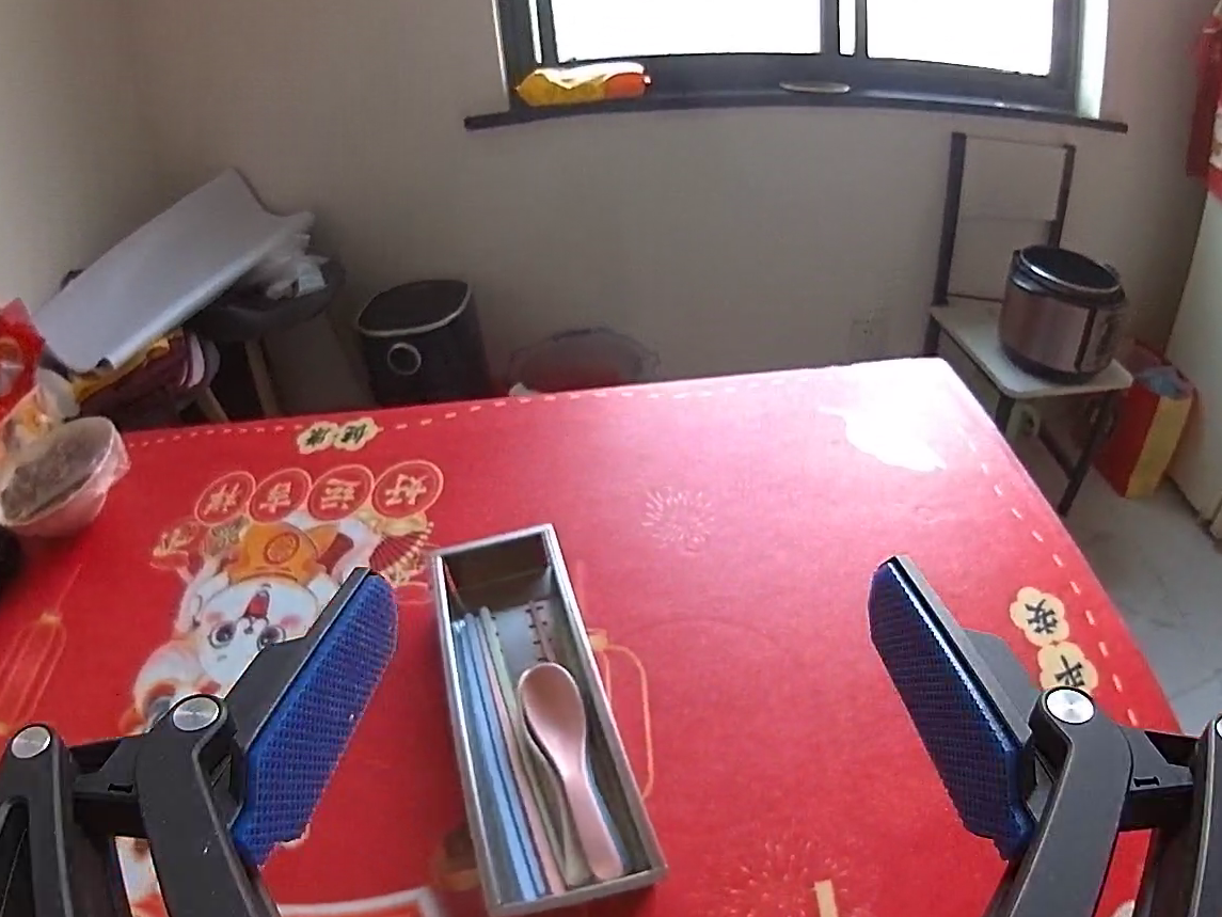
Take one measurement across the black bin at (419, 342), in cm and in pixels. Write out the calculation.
Actual size ≈ 24.7 cm
Edge pixels: (360, 357), (482, 332)
Apparent size = √((482 - 360)² + (357 - 332)²) = 125 px
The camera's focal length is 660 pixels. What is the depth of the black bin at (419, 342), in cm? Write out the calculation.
Depth = focal length × actual size / apparent size = 660 × 24.7 / 125 = 130.4 cm
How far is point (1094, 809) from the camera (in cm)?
5.1
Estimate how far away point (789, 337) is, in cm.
149.7
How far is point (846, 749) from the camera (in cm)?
35.9
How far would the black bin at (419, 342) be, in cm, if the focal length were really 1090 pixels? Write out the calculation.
Depth = focal length × actual size / apparent size = 1090 × 24.7 / 125 = 215.4 cm
